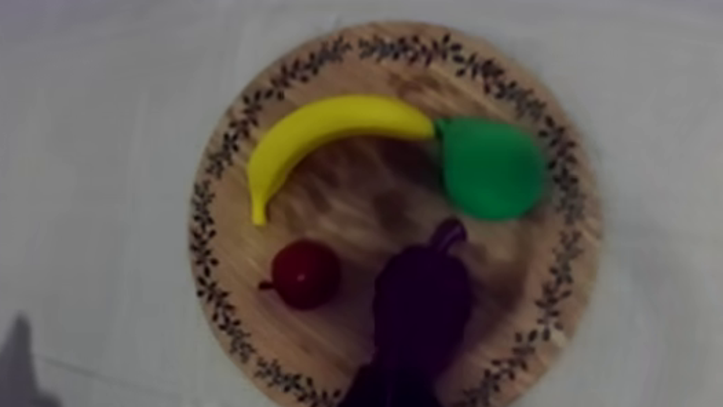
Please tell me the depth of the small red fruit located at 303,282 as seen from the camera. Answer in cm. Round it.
approx. 35 centimetres
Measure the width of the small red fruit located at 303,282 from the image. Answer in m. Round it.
approx. 0.05 metres
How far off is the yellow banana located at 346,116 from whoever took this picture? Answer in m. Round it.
approx. 0.35 metres
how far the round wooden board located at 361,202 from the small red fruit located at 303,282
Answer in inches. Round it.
approx. 3 inches
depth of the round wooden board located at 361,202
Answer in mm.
approx. 384 millimetres
